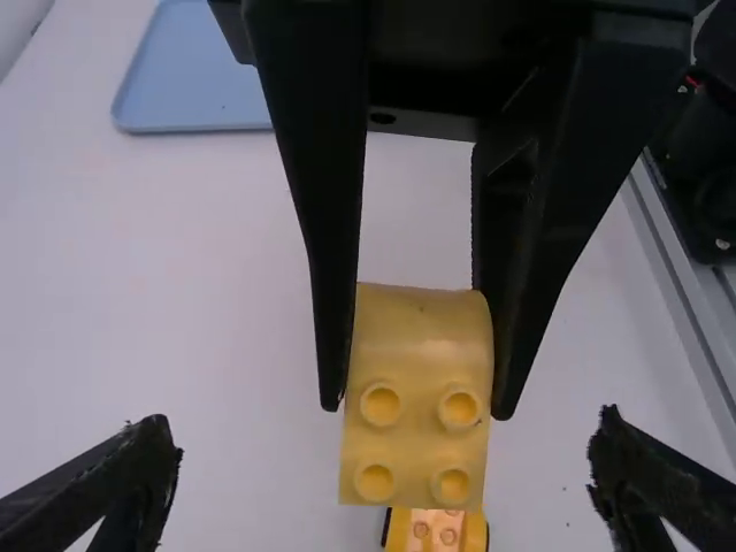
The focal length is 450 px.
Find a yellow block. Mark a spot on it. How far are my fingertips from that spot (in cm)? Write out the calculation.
Where the fingertips would meet: pixel (380, 443), depth ~ 9.5 cm
Yellow block: pixel (420, 392), depth ~ 9.4 cm
Ahead = object depth - fingertip depth = 9.4 - 9.5 = -0.1 cm
Right of the fingertips ~ 0.8 cm
Down from the fingertips ~ -1.1 cm
Total distance = sqrt(ahead**2 + right**2 + down**2) = sqrt((-0.1)**2 + 0.8**2 + (-1.1)**2) = 1.4 cm
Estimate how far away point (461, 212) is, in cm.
41.1
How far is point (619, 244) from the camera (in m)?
0.395
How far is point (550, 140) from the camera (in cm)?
8.0
